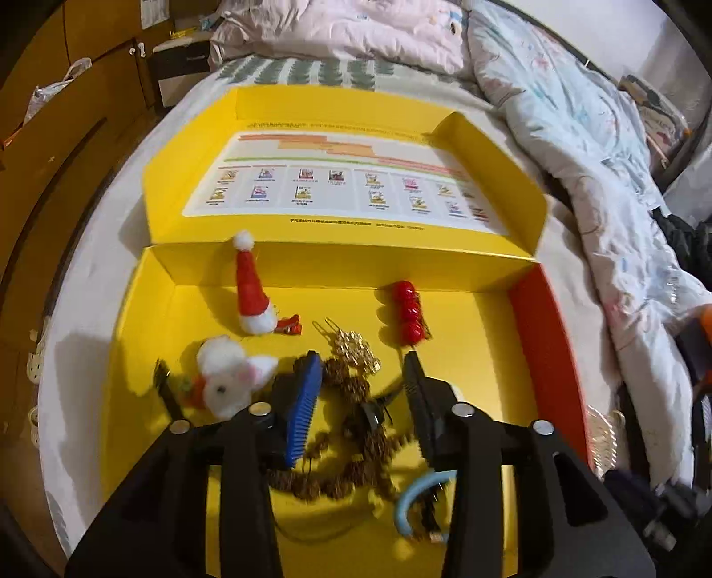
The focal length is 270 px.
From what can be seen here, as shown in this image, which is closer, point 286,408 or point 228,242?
point 286,408

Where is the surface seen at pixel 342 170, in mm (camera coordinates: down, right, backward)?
(-113, -14, -243)

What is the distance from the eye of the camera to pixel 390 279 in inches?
8.67

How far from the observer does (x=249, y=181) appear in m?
0.214

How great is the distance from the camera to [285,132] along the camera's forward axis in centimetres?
28.8

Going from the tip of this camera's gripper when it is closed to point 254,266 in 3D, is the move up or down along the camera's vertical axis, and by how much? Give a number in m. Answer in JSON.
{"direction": "up", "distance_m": 0.050}

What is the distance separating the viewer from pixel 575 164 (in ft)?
1.011

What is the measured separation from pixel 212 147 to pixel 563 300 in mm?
436

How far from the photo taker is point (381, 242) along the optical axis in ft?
0.622

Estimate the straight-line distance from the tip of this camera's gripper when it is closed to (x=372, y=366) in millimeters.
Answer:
64

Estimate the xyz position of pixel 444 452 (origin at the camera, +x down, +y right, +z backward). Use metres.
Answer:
(0.046, 0.024, -0.065)

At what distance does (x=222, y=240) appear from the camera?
17.0 cm

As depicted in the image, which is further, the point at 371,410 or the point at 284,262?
the point at 284,262

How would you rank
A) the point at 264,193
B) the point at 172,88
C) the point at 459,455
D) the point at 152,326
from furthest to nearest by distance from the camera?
1. the point at 172,88
2. the point at 264,193
3. the point at 152,326
4. the point at 459,455

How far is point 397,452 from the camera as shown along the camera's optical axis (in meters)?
0.161

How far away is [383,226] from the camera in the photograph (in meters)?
0.200

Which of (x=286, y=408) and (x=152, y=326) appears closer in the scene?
(x=286, y=408)

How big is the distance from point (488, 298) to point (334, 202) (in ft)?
0.548

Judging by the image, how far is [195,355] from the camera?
179mm

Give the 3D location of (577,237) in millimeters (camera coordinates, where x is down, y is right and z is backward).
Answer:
(-82, 341, -322)

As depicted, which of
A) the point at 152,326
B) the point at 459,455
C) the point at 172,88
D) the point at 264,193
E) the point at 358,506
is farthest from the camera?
the point at 172,88

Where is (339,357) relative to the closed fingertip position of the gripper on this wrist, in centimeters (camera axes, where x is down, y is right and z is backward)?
(1.4, -1.3, -6.4)

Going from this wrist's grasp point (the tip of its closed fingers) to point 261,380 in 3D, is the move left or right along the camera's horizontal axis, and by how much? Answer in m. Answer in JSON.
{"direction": "left", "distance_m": 0.059}

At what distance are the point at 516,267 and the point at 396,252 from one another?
4.60 inches

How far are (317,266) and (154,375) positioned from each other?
0.155 m

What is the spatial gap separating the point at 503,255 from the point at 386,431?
16.4 centimetres

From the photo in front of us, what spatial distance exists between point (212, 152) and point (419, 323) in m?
0.266
